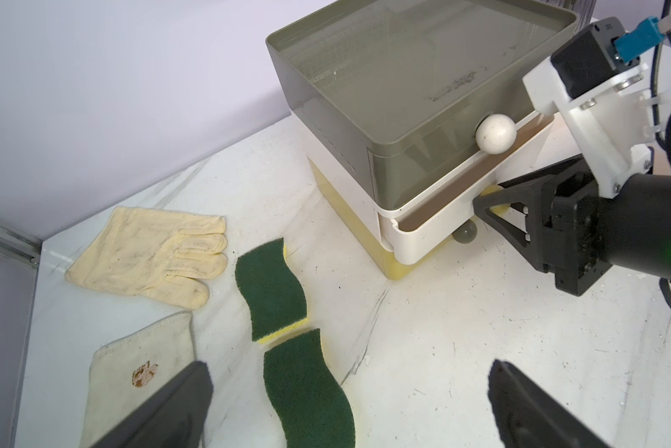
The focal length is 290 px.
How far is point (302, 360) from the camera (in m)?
0.311
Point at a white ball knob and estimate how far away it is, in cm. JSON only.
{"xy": [496, 129], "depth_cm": 21.4}
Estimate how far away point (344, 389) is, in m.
0.308
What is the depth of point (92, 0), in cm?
36.8
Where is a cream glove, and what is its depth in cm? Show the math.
Location: (151, 249)
Endpoints: (140, 294), (157, 209)
Apparent size = √((157 - 140)² + (294 - 209)²) = 87 px
Actual size ≈ 13.8 cm
Distance = focal length × actual size / apparent size = 290 × 13.8 / 87 = 46.0 cm
